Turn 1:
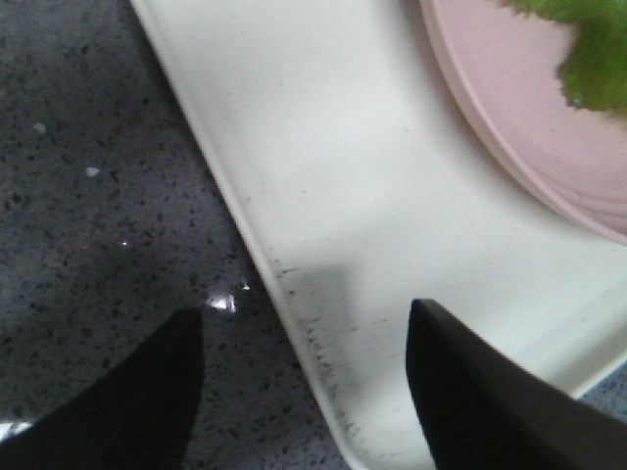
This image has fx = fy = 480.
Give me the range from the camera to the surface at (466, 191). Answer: Around 0.172 metres.
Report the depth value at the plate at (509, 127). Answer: 0.176 metres from the camera.
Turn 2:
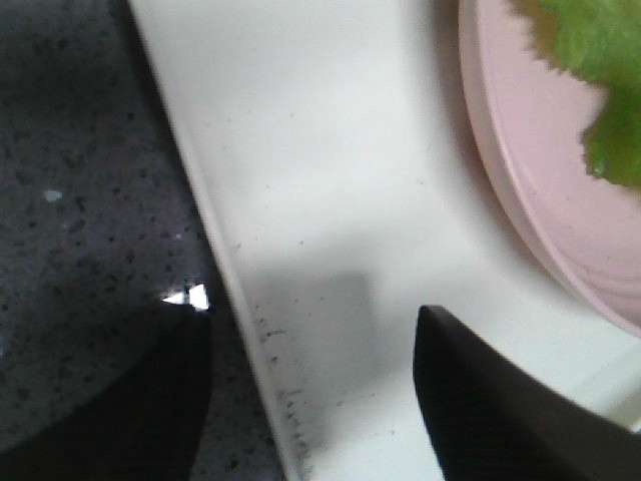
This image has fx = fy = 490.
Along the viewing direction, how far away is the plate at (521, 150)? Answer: Close to 0.164 metres.
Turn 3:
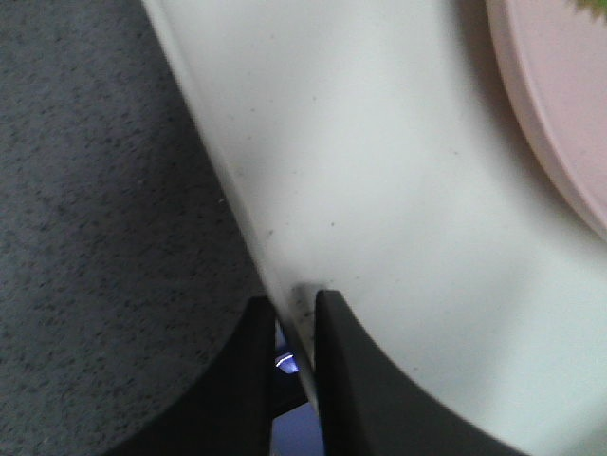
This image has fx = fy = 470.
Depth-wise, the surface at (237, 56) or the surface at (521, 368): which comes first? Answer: The surface at (237, 56) is the nearer one.
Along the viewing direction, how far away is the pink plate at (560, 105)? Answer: Depth: 0.157 metres.
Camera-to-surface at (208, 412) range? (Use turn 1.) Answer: It's about 0.143 metres away.
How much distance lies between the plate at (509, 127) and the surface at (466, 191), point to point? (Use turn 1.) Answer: About 0.029 metres.
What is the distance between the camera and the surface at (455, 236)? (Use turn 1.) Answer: Roughly 0.170 metres from the viewpoint.
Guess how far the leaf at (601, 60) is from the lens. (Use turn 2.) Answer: 0.162 metres, roughly.
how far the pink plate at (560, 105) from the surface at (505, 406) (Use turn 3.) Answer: Around 0.102 metres.
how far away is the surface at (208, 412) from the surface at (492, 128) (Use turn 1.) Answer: Somewhere around 0.119 metres.
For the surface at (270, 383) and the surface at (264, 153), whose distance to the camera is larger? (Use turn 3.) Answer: The surface at (264, 153).
